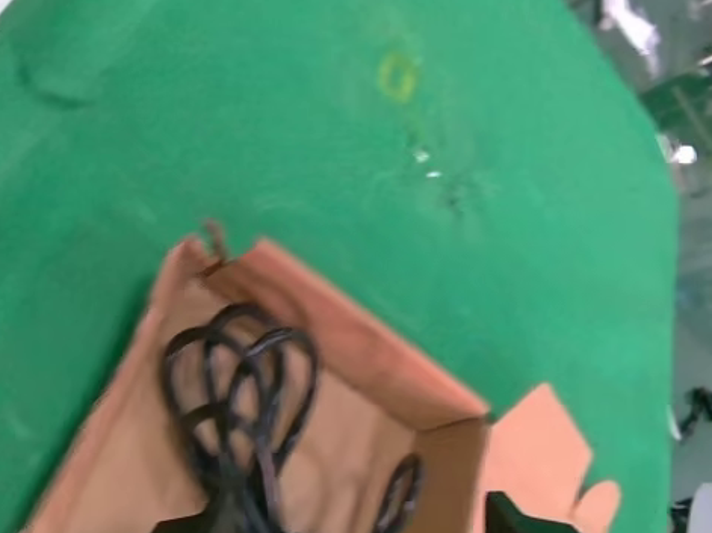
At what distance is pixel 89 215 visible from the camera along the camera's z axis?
274 millimetres

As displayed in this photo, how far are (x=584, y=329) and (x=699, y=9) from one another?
444.5 cm

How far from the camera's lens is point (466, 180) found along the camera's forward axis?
485mm

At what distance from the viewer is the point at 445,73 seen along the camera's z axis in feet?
1.643

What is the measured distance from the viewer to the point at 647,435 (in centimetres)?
57.6

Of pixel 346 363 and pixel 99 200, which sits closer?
pixel 99 200

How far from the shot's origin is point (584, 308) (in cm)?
56.0

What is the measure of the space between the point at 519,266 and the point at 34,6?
0.391 meters

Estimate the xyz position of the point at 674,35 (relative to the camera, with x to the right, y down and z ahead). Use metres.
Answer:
(1.903, -1.381, 3.686)

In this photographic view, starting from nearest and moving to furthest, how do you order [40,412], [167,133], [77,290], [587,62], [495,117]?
1. [40,412]
2. [77,290]
3. [167,133]
4. [495,117]
5. [587,62]

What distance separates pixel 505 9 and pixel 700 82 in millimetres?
3875

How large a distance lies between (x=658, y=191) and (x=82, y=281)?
69.6cm

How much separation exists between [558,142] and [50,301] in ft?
1.652

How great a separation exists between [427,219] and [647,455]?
13.08 inches

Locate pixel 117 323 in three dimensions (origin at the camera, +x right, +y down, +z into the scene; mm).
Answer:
(-111, 27, 268)

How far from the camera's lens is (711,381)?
2.846 metres

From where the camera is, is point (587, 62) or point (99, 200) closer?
point (99, 200)

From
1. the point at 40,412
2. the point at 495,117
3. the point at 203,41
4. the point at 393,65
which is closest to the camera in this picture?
the point at 40,412

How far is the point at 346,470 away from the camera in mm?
334

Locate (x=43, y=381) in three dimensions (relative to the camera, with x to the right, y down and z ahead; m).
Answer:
(-0.132, 0.048, 0.239)

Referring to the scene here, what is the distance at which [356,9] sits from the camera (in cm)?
44.5

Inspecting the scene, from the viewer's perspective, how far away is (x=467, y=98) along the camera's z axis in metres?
0.514

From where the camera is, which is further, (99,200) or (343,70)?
(343,70)
